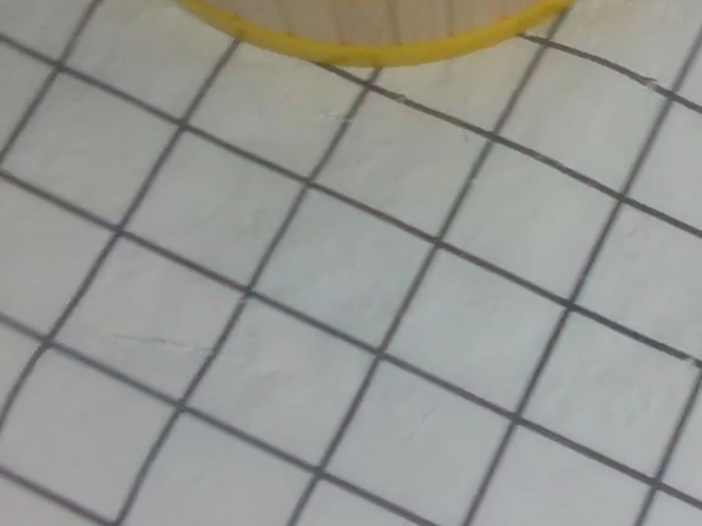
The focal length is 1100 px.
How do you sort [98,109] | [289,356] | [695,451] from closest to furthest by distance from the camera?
[695,451] < [289,356] < [98,109]

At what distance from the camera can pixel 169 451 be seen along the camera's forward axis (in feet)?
1.18

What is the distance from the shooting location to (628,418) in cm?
34.1

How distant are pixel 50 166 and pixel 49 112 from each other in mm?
20

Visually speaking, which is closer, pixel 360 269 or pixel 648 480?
pixel 648 480

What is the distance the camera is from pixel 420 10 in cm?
34.4

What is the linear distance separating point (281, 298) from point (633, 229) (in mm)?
118

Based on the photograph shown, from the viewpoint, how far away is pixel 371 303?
1.187ft

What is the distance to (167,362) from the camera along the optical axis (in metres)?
0.37

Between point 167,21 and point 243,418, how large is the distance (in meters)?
0.14

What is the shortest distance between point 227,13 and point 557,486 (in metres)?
0.19

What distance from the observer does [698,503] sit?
0.33 meters

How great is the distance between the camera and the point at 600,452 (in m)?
0.34

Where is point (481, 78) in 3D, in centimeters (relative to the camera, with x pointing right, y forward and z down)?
(4.5, 37.7, -6.4)

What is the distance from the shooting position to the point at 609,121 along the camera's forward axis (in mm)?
366

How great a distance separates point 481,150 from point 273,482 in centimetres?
12.7

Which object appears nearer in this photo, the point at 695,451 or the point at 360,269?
the point at 695,451

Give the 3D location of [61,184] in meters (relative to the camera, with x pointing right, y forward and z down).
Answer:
(-0.095, 0.387, -0.027)

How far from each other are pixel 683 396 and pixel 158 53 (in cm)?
21.4

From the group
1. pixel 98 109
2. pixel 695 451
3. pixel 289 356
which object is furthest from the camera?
pixel 98 109

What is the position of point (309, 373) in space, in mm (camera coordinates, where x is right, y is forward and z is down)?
(-13, 359, 35)

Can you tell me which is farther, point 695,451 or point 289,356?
point 289,356

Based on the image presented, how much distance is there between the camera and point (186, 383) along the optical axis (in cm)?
36.4
